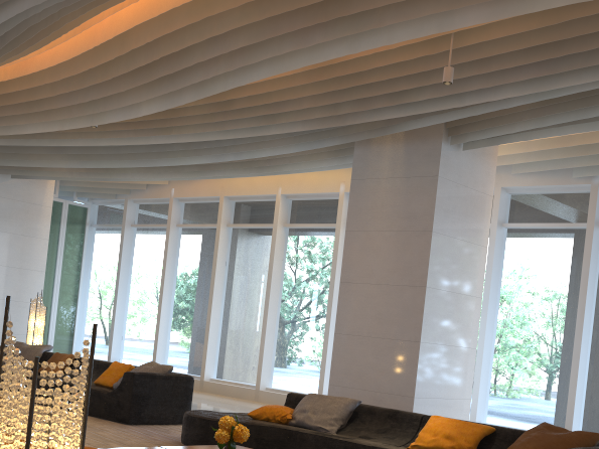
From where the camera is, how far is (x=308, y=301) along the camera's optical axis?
14633 mm

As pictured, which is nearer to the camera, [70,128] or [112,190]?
[70,128]

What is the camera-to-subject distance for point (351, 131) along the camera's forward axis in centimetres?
1061

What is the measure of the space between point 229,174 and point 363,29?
6.92 m

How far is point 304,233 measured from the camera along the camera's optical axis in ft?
49.0

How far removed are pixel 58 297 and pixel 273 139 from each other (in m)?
8.09

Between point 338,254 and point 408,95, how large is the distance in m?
5.38

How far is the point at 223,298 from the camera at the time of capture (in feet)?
52.3

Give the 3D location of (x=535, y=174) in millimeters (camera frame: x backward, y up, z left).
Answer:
(-12089, 653, -3142)

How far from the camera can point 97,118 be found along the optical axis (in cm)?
1132

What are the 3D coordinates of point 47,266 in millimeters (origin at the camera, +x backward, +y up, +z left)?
(-17895, -838, 5037)

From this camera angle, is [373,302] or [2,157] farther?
[2,157]

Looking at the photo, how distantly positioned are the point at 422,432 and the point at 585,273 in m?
4.80

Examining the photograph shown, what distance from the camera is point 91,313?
18502 millimetres

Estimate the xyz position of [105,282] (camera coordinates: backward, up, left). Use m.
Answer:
(-18.33, -1.19, 3.99)

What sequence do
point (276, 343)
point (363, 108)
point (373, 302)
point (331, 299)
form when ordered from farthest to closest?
point (276, 343), point (331, 299), point (373, 302), point (363, 108)

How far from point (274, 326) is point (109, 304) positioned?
15.3ft

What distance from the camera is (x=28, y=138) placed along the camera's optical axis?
43.2ft

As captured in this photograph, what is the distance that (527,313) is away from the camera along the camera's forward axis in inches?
474

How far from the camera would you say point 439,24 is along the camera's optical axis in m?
6.80

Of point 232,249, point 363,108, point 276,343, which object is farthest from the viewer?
point 232,249

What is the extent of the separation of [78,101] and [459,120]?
4543mm

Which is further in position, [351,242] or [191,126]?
[191,126]
